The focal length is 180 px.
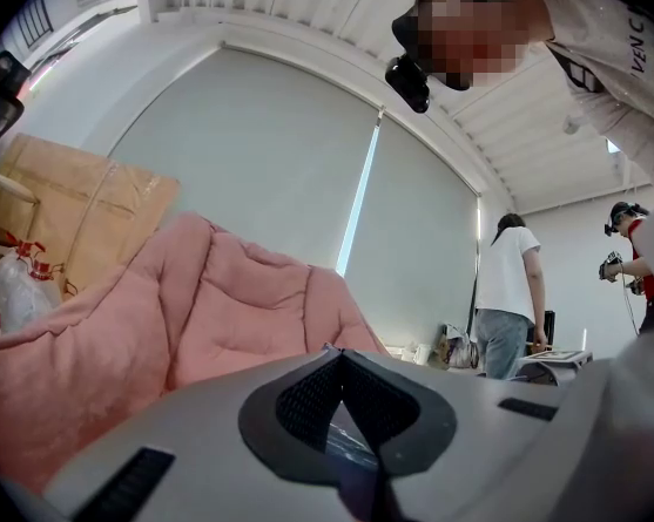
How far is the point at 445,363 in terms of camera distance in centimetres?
109.8

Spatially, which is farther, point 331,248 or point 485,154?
point 485,154

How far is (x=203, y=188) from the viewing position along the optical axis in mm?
798

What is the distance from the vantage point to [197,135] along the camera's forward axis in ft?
2.633

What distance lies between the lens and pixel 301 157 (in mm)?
1008

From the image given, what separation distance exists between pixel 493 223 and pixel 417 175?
4.101 ft

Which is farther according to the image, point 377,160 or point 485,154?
point 485,154

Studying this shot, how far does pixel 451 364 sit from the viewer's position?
3.714ft

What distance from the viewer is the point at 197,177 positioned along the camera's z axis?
79.1 centimetres

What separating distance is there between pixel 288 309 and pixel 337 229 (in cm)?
62.5

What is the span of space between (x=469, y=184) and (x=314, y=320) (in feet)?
8.061

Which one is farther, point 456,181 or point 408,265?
point 456,181

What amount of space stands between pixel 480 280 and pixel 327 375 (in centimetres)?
218.9

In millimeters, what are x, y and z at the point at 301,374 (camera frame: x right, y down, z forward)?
(-13, 54, 76)

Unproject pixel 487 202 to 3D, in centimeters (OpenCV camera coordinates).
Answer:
(204.6, -77.4, 171.0)

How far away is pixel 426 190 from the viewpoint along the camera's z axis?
1.396m

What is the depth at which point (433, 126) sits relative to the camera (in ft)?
4.457
